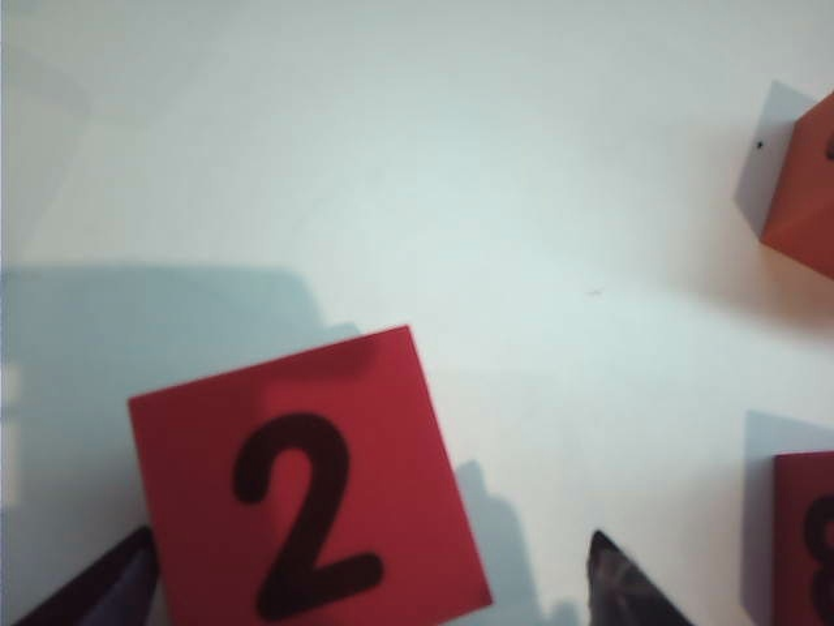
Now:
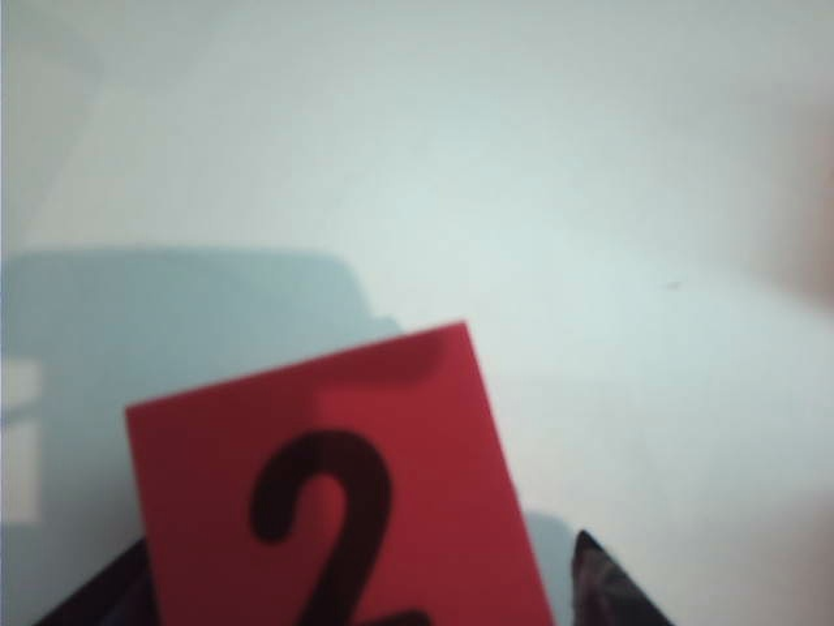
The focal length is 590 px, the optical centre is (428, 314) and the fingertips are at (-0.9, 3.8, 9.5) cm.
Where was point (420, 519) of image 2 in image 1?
[372, 482]
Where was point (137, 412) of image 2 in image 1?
[139, 403]
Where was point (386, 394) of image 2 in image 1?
[343, 384]
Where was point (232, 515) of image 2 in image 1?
[219, 482]
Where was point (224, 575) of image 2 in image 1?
[213, 530]
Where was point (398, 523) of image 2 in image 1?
[354, 486]
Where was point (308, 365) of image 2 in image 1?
[279, 362]
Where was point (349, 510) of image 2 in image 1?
[314, 477]
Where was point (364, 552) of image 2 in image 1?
[327, 509]
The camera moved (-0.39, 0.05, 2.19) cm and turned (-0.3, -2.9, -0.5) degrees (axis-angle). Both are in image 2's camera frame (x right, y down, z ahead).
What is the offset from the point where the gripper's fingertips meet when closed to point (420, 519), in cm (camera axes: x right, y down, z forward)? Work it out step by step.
Same point in image 1: (372, 482)
Lens distortion: small
With the camera's turn undone = (372, 482) rotated by (0.3, 2.9, 0.5) degrees = (401, 478)
Parallax in y = 478 - 519 = -41 px
Pixels from centre = 478 - 314 = 164 px
Depth = (focal length * move down - pixels from centre * move ahead) / parallax = (590 * 0.05 - 164 * 2.19) / (-41) = (29.5 - 359.16) / (-41) = -329.66 / (-41) = 8.0 cm
Right of the camera = (x - centre x) * depth / focal length = (420 - 428) * 8.0 / 590 = -0.1 cm
Down from the camera = (y - centre y) * depth / focal length = (519 - 314) * 8.0 / 590 = 2.8 cm
Offset = (right, down, depth) - fingertips = (-0.1, 2.8, 8.0) - (-0.9, 3.8, 9.5) = (0.8, -1.0, -1.5) cm
Between the fingers? maybe
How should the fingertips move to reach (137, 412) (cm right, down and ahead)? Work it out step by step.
Same point in image 1: (139, 403)
Lens distortion: small
With the camera's turn undone = (139, 403) rotated by (0.3, 2.9, 0.5) degrees = (175, 395)
Parallax in x = 175 - 137 = 38 px
Pixels from centre = 175 - 428 = -253 px
Depth = (focal length * move right - pixels from centre * move ahead) / parallax = (590 * (-0.39) - (-253) * 2.19) / 38 = (-230.1 - (-554.07)) / 38 = 323.97 / 38 = 8.5 cm
Right of the camera = (x - centre x) * depth / focal length = (137 - 428) * 8.5 / 590 = -4.2 cm
Down from the camera = (y - centre y) * depth / focal length = (412 - 314) * 8.5 / 590 = 1.4 cm
Offset = (right, down, depth) - fingertips = (-4.2, 1.4, 8.5) - (-0.9, 3.8, 9.5) = (-3.3, -2.4, -1.0) cm
Between the fingers? no
